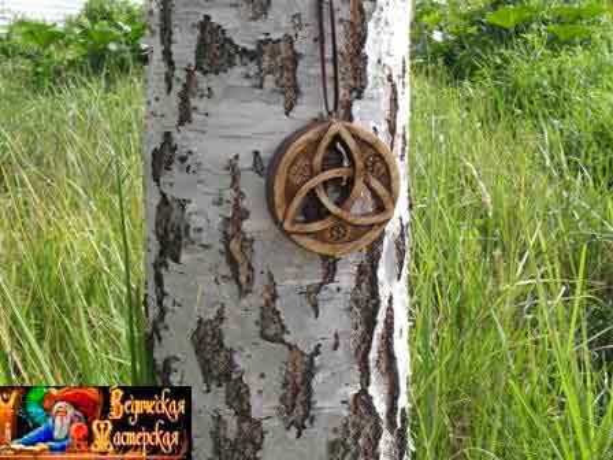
[request] How wide must the gripper open to fit around the round wooden pendant at (333,186)?
A. 22 millimeters B. 80 millimeters C. 42 millimeters
[reply] B.
[request] Work out how far the round wooden pendant at (333,186) is from the camera's viewpoint.
A. 721 millimeters B. 343 millimeters
[reply] A.
